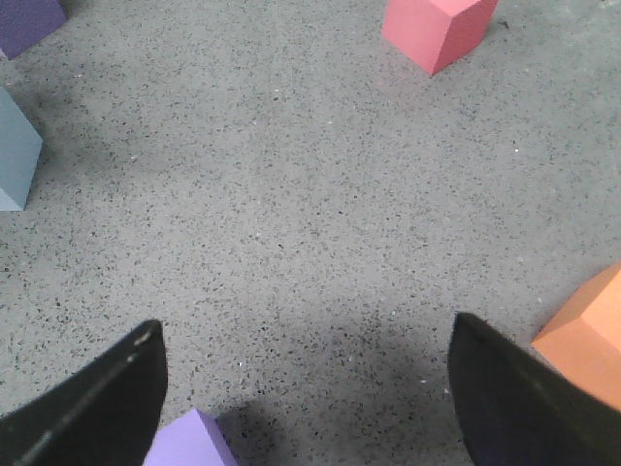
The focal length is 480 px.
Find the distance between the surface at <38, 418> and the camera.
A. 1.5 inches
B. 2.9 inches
B

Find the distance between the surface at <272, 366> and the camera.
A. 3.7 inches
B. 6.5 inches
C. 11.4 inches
C

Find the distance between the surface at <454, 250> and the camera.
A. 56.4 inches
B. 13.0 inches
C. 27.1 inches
B

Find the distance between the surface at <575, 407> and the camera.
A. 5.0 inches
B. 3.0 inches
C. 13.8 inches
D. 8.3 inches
B

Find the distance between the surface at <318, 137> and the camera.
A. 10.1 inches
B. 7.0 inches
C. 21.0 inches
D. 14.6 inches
D

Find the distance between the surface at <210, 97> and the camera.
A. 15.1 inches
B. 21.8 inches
A

